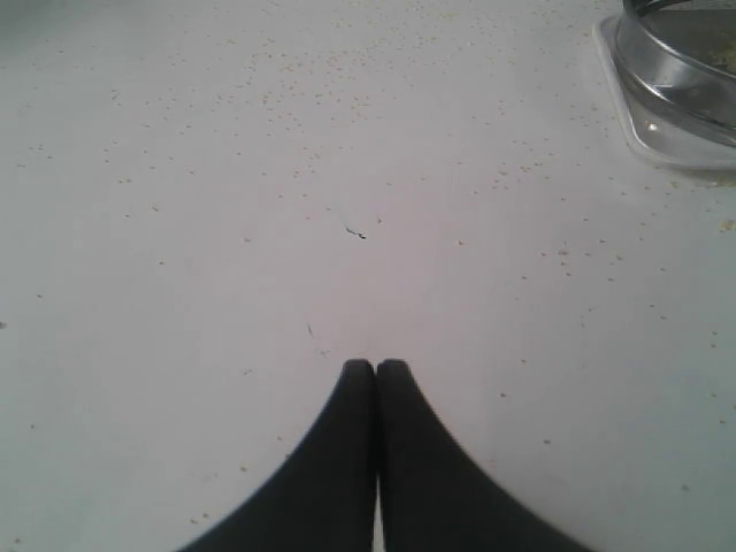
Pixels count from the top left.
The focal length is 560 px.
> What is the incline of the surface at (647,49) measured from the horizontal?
Around 77°
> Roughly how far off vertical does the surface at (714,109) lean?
Around 11°
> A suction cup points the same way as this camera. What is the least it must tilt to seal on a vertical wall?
Around 49°
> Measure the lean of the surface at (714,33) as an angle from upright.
Around 86°
